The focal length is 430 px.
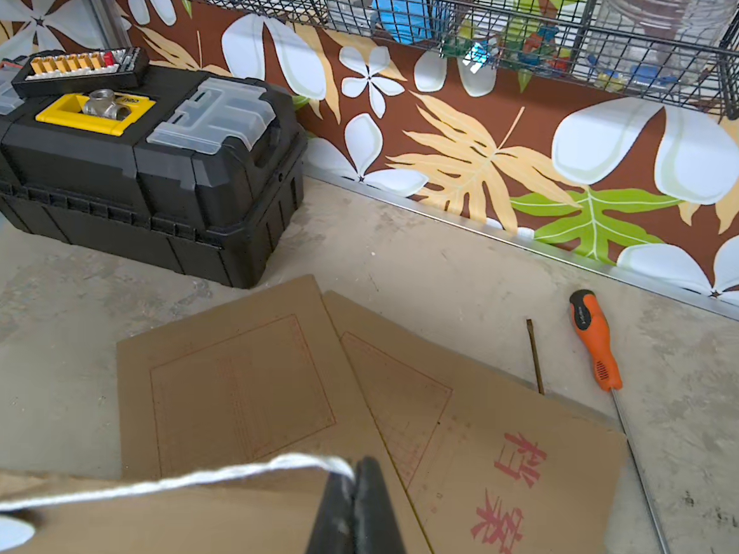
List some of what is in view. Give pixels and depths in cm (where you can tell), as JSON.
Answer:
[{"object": "orange screwdriver", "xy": [595, 342], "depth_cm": 48.5}, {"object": "thin rod", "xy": [534, 355], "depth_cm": 48.4}, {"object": "white string", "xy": [152, 486]}]

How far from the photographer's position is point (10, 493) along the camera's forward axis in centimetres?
9.9

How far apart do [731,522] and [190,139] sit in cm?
60.5

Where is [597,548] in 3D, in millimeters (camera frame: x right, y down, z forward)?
(182, 201, 370)

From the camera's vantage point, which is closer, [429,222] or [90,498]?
[90,498]

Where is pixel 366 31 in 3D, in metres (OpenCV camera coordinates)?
(-0.003, -0.207, 0.369)

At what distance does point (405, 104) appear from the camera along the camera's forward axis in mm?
571

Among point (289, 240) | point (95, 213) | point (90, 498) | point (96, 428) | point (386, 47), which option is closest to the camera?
point (90, 498)

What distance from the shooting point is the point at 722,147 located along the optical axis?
45.2cm

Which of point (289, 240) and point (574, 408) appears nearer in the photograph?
point (574, 408)

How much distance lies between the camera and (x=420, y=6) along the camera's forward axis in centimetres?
35.7

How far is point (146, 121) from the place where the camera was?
450 mm

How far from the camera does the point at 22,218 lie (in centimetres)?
56.2

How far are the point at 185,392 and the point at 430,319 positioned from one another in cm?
28.5

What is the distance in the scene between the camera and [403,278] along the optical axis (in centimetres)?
56.2

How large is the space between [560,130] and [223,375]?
0.469 m

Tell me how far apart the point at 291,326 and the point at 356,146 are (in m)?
0.297

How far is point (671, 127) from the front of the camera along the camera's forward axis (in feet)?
1.503
